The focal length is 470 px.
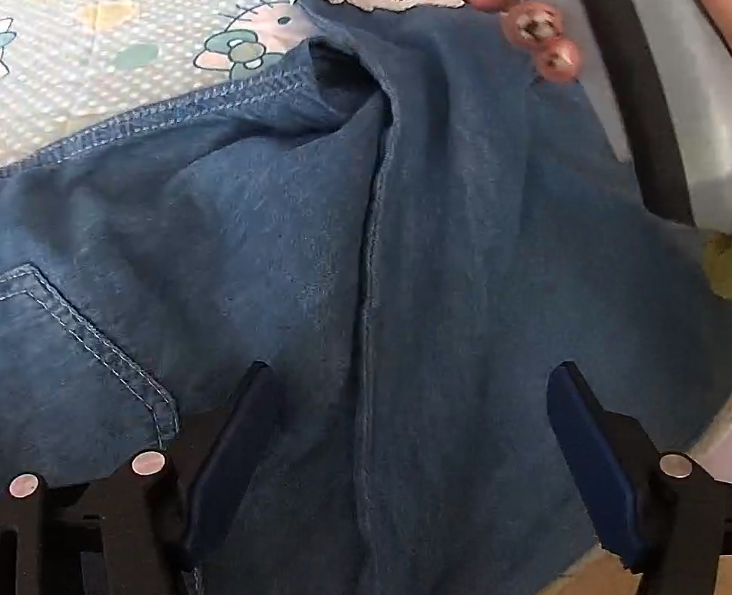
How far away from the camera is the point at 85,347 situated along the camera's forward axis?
0.114m

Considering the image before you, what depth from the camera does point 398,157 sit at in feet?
0.520

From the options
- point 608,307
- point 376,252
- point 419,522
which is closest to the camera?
point 419,522

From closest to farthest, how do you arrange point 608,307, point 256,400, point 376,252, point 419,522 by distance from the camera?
point 256,400 < point 419,522 < point 376,252 < point 608,307

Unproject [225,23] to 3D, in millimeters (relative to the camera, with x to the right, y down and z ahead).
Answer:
(-76, -138, 202)

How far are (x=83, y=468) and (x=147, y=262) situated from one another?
0.208 feet

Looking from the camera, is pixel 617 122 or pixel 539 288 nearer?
pixel 617 122

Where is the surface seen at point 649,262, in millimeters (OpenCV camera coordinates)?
(131, -14, 187)

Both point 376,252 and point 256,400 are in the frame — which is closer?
point 256,400

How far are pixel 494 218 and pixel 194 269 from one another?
0.108 metres

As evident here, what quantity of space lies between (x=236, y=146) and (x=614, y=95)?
126mm

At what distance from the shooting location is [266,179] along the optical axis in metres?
0.154

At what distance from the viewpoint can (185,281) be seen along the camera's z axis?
132 mm

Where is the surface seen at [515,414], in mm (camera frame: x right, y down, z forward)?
(48, 39, 144)

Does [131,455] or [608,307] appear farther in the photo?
[608,307]

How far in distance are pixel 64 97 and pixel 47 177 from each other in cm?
6.2

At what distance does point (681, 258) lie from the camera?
195 mm

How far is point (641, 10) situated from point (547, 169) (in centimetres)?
10.4

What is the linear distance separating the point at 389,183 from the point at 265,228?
4.4 cm

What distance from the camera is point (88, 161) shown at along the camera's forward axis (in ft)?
0.447

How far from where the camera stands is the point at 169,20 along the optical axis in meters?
0.195

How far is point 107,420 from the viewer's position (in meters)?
0.109

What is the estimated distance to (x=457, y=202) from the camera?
0.166 meters
